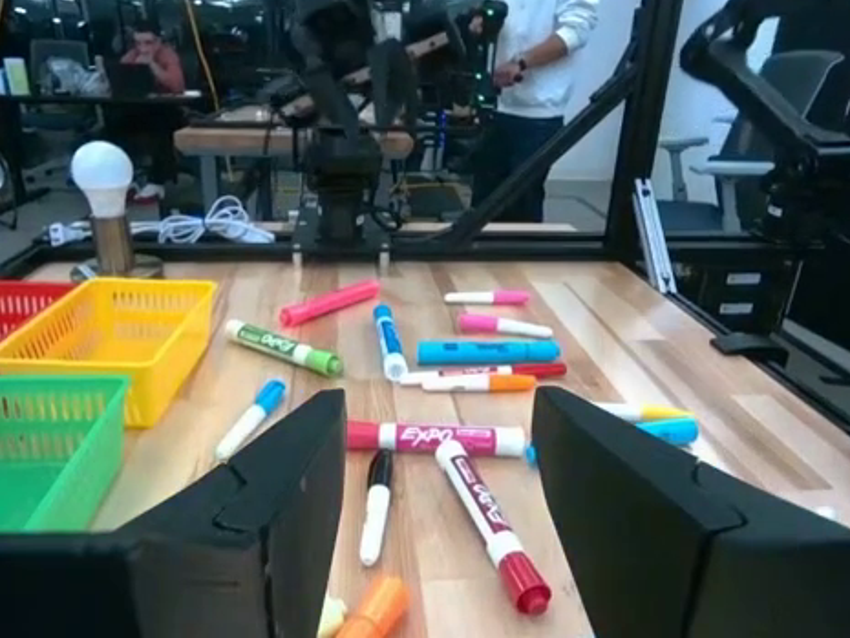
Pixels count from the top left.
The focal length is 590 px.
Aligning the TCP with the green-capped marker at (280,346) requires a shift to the left.
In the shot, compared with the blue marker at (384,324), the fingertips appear lower.
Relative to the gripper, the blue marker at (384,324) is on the left.
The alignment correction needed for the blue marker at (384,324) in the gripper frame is 0.018 m to the left and 0.133 m down.
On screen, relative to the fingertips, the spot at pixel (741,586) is lower.
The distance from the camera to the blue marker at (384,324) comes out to 0.530 m.
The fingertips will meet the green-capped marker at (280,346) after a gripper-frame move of 0.105 m to the left, 0.139 m down and 0.361 m forward.
